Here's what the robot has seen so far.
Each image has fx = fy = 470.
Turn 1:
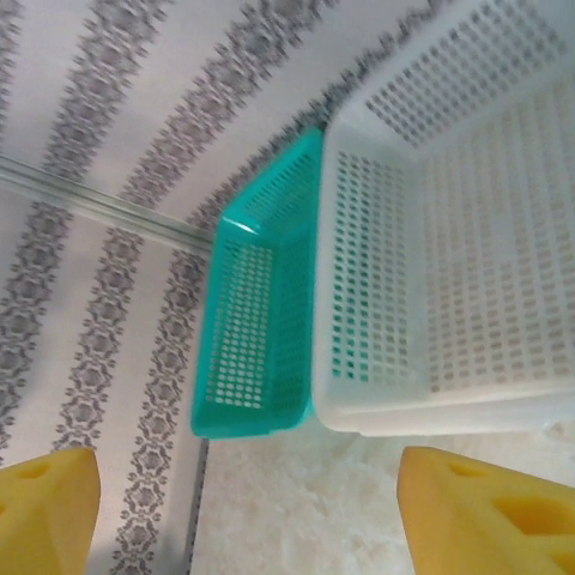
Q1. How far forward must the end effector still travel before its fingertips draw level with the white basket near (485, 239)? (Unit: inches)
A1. roughly 13.0 in

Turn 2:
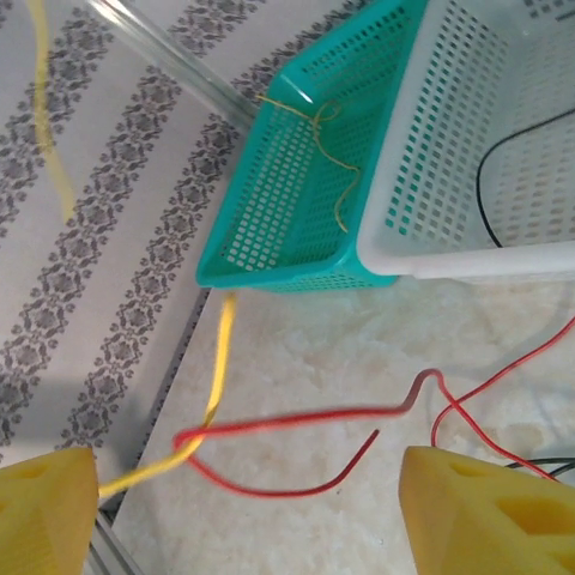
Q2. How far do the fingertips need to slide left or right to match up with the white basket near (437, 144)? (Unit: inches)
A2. 6.7 in to the right

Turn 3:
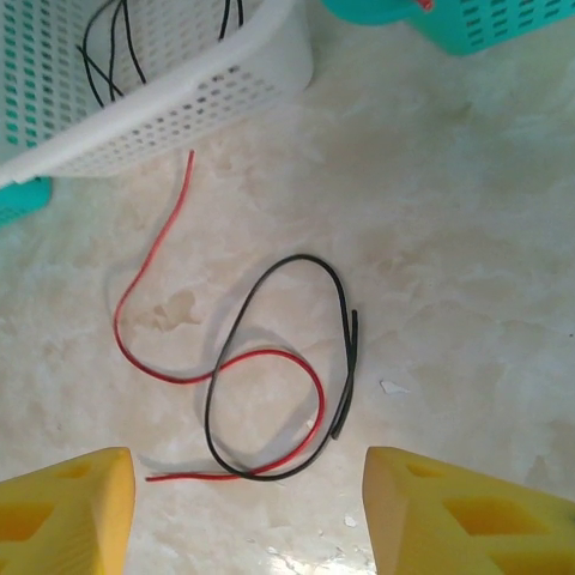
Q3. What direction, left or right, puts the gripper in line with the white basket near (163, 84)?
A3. left

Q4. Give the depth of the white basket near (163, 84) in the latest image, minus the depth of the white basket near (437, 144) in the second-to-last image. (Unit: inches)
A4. -7.4 in

